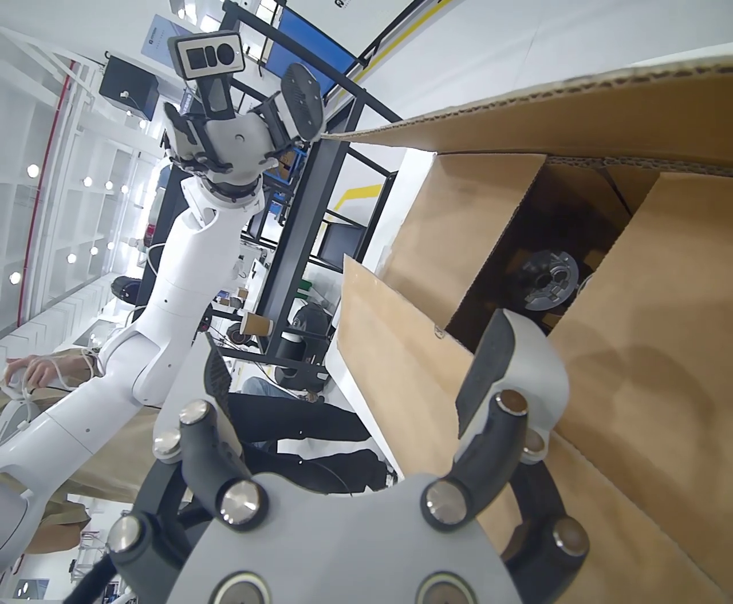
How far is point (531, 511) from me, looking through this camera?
About 6.7 cm
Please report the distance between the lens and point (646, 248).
About 11.2 cm
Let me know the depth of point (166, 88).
About 267.8 cm
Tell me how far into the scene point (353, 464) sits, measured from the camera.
About 101.5 cm
